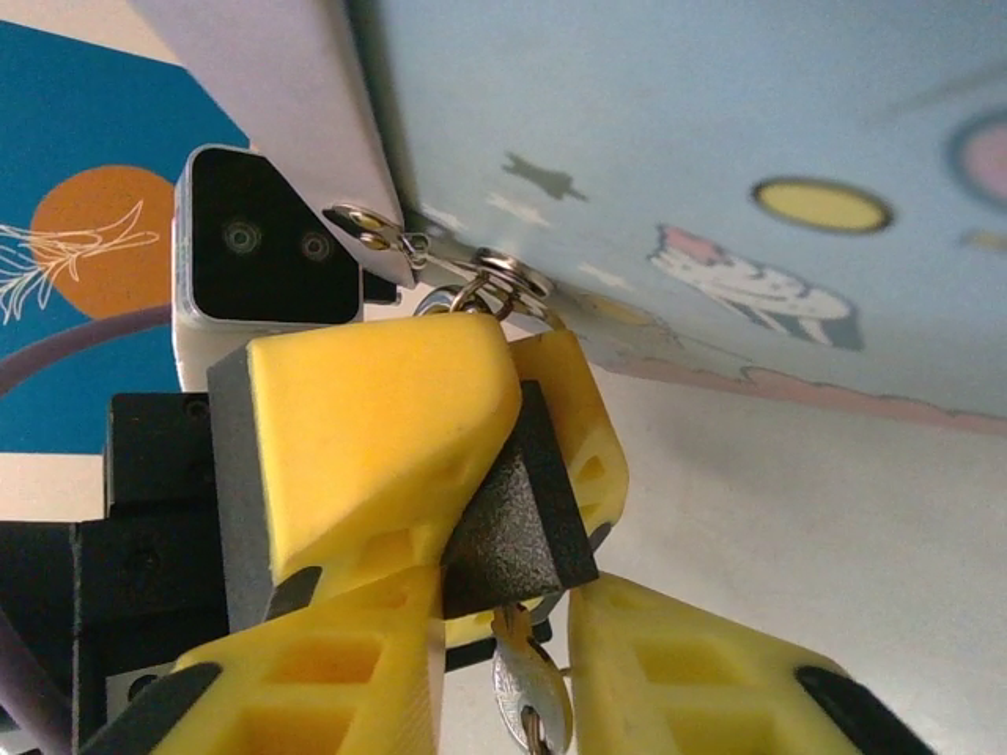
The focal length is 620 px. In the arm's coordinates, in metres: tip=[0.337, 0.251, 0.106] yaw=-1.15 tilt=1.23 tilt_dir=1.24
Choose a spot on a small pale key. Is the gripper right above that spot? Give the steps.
Small pale key: pixel (531, 692)
Going straight down, the gripper lands at: (897, 576)
Error right in the image ≈ -0.006 m
Error up in the image ≈ -0.016 m
Image right, in the arm's axes = (cos(yaw), sin(yaw)) = (cos(-1.15), sin(-1.15)) = (0.408, -0.913)
Image up, in the arm's axes = (-sin(yaw), cos(yaw)) = (0.913, 0.408)
Move = error right * image right + error up * image up = -0.006 * (0.408, -0.913) + (-0.016) * (0.913, 0.408) = (-0.017, -0.001) m
Goal = tip + move = (0.337, 0.251) + (-0.017, -0.001) = (0.320, 0.250) m
Length of the move = sqrt((-0.017)^2 + (-0.001)^2) = 0.017 m
Lined up (within 0.02 m)? 0.017 < 0.02, so yes
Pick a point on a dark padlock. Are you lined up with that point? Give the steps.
Dark padlock: pixel (535, 521)
Going straight down, the gripper lands at: (897, 576)
Error right in the image ≈ 0.021 m, after correcting for the viewing angle (in raw pixels, the point is left of the landing spot)
Error up in the image ≈ 0.011 m
Image right, in the arm's axes = (cos(yaw), sin(yaw)) = (cos(-1.15), sin(-1.15)) = (0.408, -0.913)
Image up, in the arm's axes = (-sin(yaw), cos(yaw)) = (0.913, 0.408)
Move = error right * image right + error up * image up = 0.021 * (0.408, -0.913) + 0.011 * (0.913, 0.408) = (0.019, -0.015) m
Goal = tip + move = (0.337, 0.251) + (0.019, -0.015) = (0.356, 0.236) m
Length of the move = sqrt(0.019^2 + (-0.015)^2) = 0.024 m
Lined up (within 0.02 m)? 0.024 >= 0.02, so no
